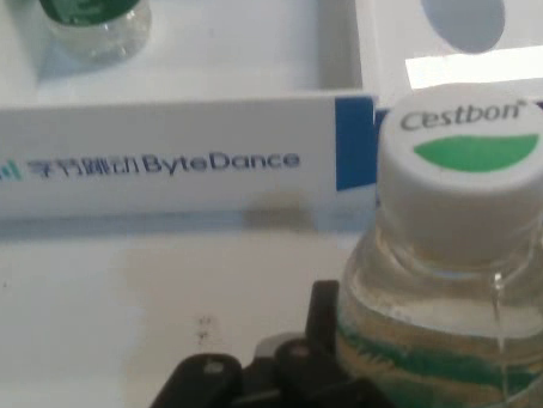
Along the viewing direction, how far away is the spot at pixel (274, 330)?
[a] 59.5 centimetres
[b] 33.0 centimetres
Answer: [b]
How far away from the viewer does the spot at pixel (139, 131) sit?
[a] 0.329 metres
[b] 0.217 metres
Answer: [a]
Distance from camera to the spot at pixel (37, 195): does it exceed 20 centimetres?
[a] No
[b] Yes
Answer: [b]
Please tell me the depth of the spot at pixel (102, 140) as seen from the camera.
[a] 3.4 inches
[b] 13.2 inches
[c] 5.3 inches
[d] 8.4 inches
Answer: [b]
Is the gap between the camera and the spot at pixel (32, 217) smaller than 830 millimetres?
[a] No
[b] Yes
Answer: [b]
